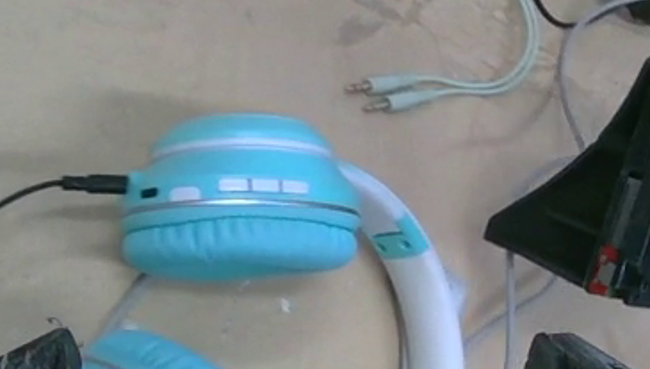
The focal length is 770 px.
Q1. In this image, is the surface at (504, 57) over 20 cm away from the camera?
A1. yes

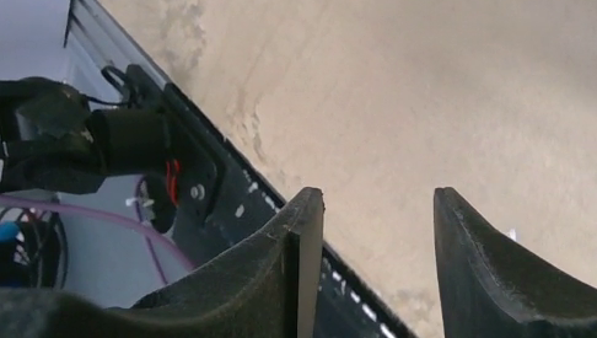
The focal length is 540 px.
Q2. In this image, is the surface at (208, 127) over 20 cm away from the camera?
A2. yes

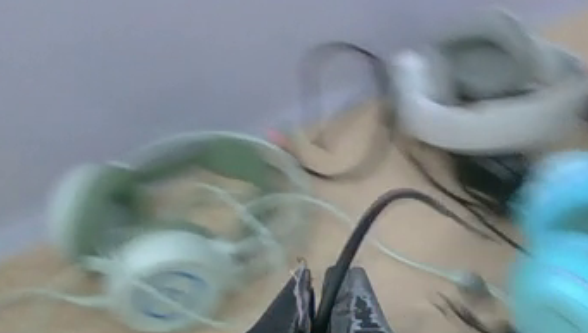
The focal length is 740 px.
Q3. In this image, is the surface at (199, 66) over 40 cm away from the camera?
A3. yes

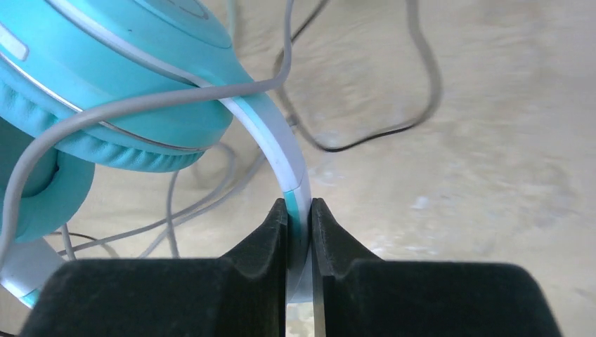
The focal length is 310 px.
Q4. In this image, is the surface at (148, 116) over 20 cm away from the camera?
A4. no

